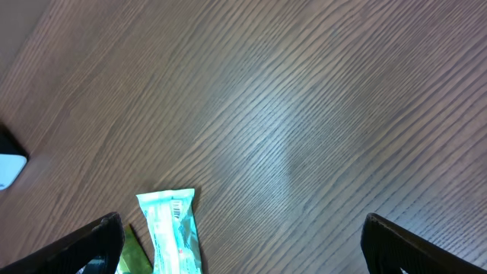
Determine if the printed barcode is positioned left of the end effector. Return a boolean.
True
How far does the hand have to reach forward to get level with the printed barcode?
190 mm.
